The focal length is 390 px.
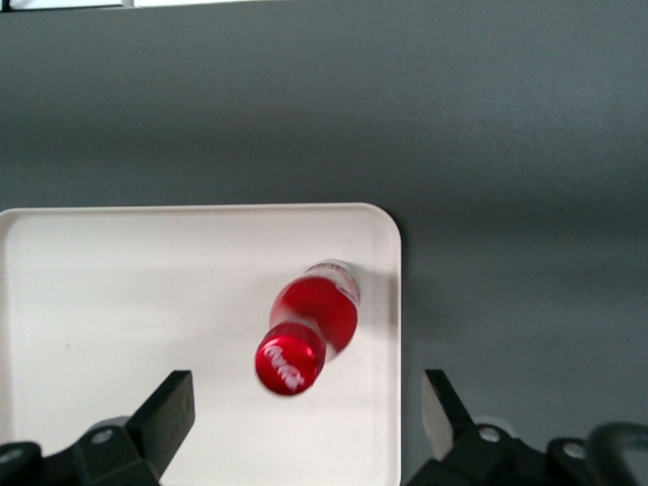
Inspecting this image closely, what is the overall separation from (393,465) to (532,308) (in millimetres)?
182

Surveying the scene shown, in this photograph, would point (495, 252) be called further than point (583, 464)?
Yes

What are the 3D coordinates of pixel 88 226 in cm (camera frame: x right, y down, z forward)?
(-22.0, -1.6, 35.5)

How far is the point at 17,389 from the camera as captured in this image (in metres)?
0.369

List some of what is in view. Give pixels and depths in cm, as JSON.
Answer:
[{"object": "bottle", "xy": [306, 339], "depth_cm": 15.9}]

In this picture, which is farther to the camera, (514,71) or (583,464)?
(514,71)

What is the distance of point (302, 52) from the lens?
332 mm

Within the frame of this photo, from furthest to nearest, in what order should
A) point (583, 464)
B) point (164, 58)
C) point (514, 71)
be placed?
point (164, 58) > point (514, 71) > point (583, 464)

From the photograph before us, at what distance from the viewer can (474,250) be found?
0.328 meters

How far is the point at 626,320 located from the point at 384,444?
22.9 cm

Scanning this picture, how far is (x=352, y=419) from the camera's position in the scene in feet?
1.122

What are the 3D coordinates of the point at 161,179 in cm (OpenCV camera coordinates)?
(-14.9, -5.7, 34.7)

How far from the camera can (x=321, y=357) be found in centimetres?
16.1

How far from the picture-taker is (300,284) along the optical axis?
0.224 meters

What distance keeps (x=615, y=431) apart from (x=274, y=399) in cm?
28.1

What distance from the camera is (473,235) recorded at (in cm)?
32.8

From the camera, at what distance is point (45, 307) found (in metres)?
0.363

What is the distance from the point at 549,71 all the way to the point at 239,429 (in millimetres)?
408
